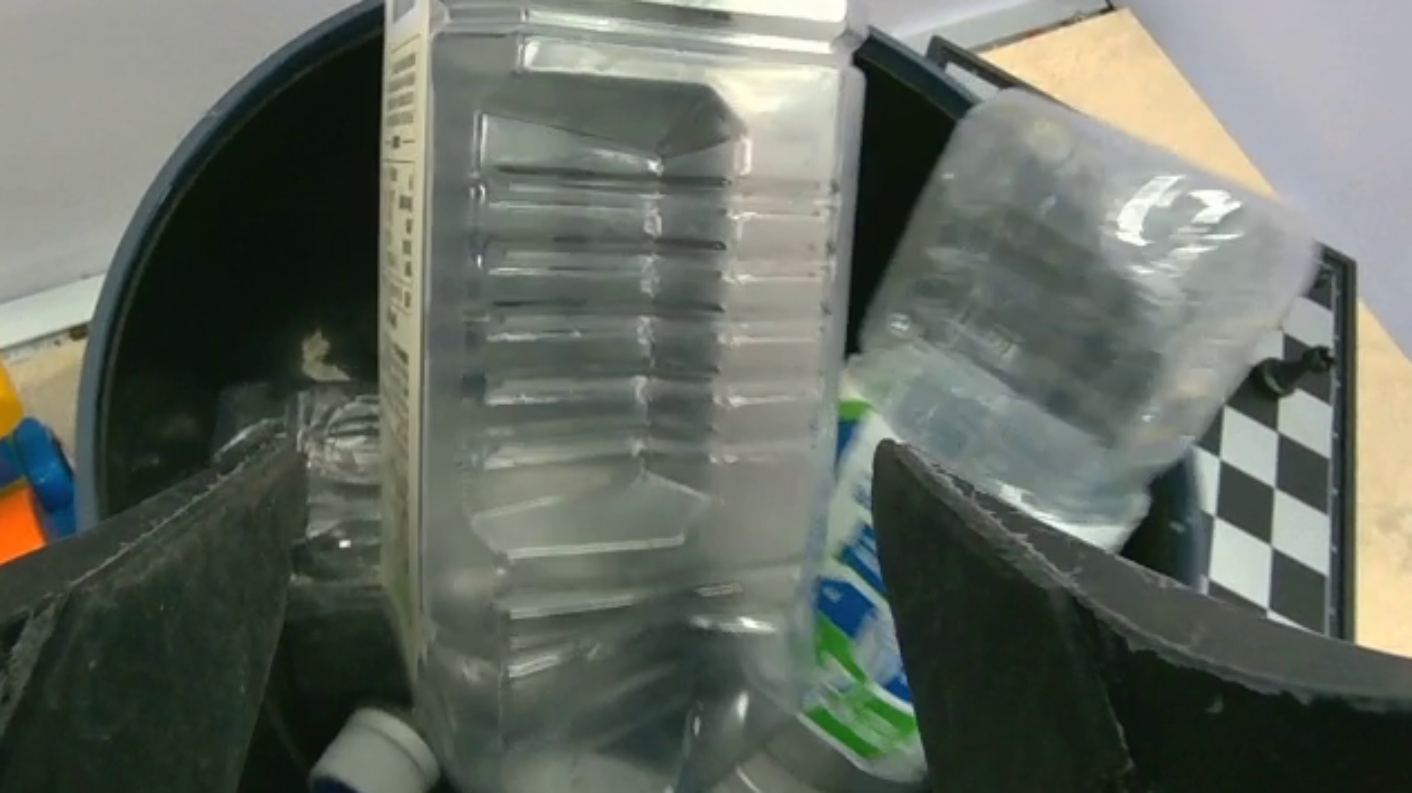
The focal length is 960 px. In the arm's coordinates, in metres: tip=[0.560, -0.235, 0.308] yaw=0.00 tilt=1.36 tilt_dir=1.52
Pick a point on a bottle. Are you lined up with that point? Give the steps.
Bottle: pixel (619, 119)
Spot straight below the gripper: (563, 501)
Error right in the picture ≈ 0.000 m
Error up in the picture ≈ 0.053 m
Picture right, in the arm's axes = (cos(yaw), sin(yaw)) = (cos(0.00), sin(0.00)) = (1.000, 0.000)
Picture up, in the arm's axes = (-sin(yaw), cos(yaw)) = (0.000, 1.000)
Move = error right × picture right + error up × picture up = 0.000 × (1.000, 0.000) + 0.053 × (0.000, 1.000) = (0.000, 0.053) m
Target = tip + move = (0.560, -0.235) + (0.000, 0.053) = (0.560, -0.182) m
Distance to move = √(0.000² + 0.053²) = 0.053 m
Lined up (within 0.02 m)? 0.053 ≥ 0.02, so no
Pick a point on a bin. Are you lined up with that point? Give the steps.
Bin: pixel (199, 295)
Spot straight below the gripper: (563, 501)
Error right in the picture ≈ -0.072 m
Error up in the picture ≈ 0.046 m
Picture right, in the arm's axes = (cos(yaw), sin(yaw)) = (cos(0.00), sin(0.00)) = (1.000, 0.000)
Picture up, in the arm's axes = (-sin(yaw), cos(yaw)) = (0.000, 1.000)
Move = error right × picture right + error up × picture up = -0.072 × (1.000, 0.000) + 0.046 × (0.000, 1.000) = (-0.072, 0.046) m
Target = tip + move = (0.560, -0.235) + (-0.072, 0.046) = (0.488, -0.189) m
Distance to move = √((-0.072)² + 0.046²) = 0.085 m
Lined up (within 0.02 m)? 0.085 ≥ 0.02, so no
